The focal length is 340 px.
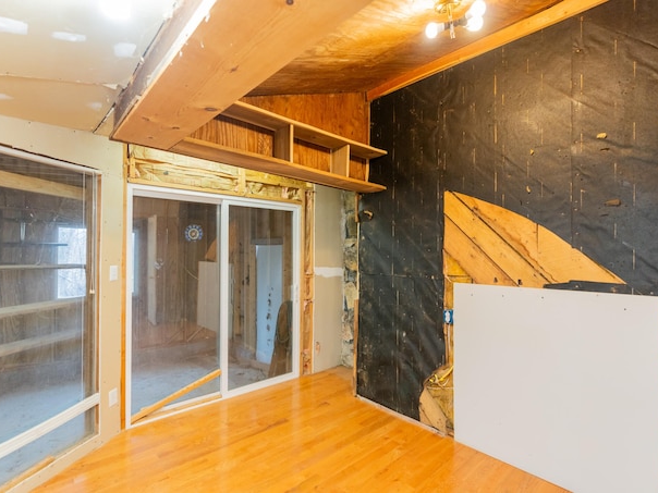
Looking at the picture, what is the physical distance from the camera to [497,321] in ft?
8.01

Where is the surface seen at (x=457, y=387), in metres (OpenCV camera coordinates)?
(1.00, 1.11, 2.65)

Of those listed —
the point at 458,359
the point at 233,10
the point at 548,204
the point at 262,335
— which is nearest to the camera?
the point at 233,10

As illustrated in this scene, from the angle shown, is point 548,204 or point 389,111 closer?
point 548,204

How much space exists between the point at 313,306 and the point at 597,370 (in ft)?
9.52

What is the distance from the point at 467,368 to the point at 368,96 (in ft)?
8.60

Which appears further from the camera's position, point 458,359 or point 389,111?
point 389,111

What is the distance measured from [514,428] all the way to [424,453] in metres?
0.66

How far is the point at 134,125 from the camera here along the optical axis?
5.84 ft

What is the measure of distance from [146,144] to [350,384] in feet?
10.2

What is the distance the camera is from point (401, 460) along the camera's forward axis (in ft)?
7.98

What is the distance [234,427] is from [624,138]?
3.44m

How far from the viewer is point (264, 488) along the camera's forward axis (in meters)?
2.17

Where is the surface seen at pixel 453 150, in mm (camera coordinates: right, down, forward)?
(989, -758, 2687)

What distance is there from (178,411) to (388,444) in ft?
6.31

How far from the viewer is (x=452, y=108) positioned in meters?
2.70

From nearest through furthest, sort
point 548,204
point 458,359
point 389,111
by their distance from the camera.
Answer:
point 548,204 < point 458,359 < point 389,111

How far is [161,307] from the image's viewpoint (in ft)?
10.8

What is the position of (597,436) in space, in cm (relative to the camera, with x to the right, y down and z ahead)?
(161, 114, 202)

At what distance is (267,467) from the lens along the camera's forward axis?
2376 mm

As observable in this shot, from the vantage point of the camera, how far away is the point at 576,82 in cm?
211

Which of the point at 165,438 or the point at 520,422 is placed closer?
the point at 520,422

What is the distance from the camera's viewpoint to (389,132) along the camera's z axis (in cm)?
319
